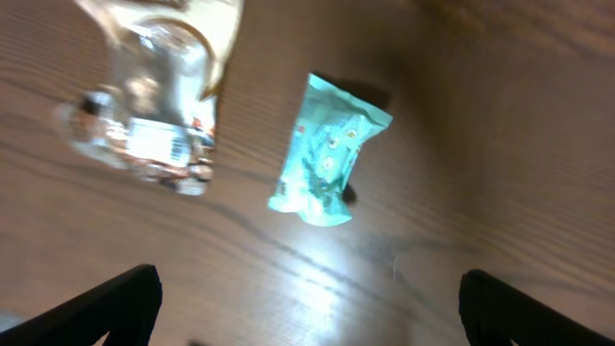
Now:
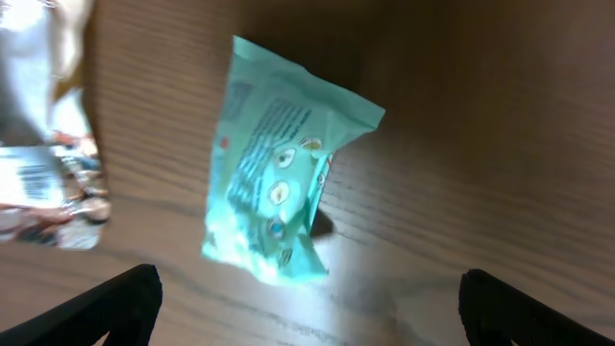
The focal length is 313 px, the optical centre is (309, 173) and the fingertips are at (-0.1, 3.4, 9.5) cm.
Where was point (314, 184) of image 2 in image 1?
[347, 164]
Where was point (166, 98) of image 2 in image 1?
[263, 107]
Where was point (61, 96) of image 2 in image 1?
[203, 99]
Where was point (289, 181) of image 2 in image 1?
[334, 158]
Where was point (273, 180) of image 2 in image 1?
[325, 154]
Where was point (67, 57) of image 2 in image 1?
[213, 77]
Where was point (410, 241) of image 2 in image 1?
[405, 211]
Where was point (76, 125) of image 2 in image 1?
[207, 117]
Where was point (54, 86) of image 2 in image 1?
[201, 92]
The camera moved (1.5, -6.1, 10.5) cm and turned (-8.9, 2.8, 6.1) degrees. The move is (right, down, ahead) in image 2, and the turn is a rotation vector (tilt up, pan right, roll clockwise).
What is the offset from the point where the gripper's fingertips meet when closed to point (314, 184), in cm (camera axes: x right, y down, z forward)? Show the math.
Match in image 1: (347, 164)
Lens distortion: small
With the camera's turn undone = (347, 164) rotated by (8.9, -2.8, -6.1) degrees = (328, 112)
Shift in y = 112 - 184 = -72 px
Pixels from centre = 112 - 173 = -61 px
Depth = (focal length * move down - pixels from centre * move ahead) / shift = (313 * (-6.1) - (-61) * 10.5) / (-72) = (-1909.3 - (-640.5)) / (-72) = -1268.8 / (-72) = 17.6 cm
Right of the camera = (x - centre x) * depth / focal length = (314 - 309) * 17.6 / 313 = 0.3 cm
Down from the camera = (y - centre y) * depth / focal length = (184 - 173) * 17.6 / 313 = 0.6 cm
Offset = (right, down, depth) - fingertips = (0.3, 0.6, 17.6) - (-0.1, 3.4, 9.5) = (0.4, -2.8, 8.1) cm
If I closed now, would that point be between the fingertips? no
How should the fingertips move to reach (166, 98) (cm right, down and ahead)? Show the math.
Match in image 1: (263, 107)
Lens distortion: small
With the camera's turn undone = (263, 107) rotated by (8.9, -2.8, -6.1) degrees = (235, 60)
Shift in x = 235 - 166 = 69 px
Pixels from centre = 235 - 309 = -74 px
Depth = (focal length * move right - pixels from centre * move ahead) / shift = (313 * 1.5 - (-74) * 10.5) / 69 = (469.5 - (-777)) / 69 = 1246.5 / 69 = 18.1 cm
Right of the camera = (x - centre x) * depth / focal length = (166 - 309) * 18.1 / 313 = -8.3 cm
Down from the camera = (y - centre y) * depth / focal length = (98 - 173) * 18.1 / 313 = -4.3 cm
Offset = (right, down, depth) - fingertips = (-8.3, -4.3, 18.1) - (-0.1, 3.4, 9.5) = (-8.2, -7.7, 8.6) cm
If I closed now, would that point be between the fingertips? no
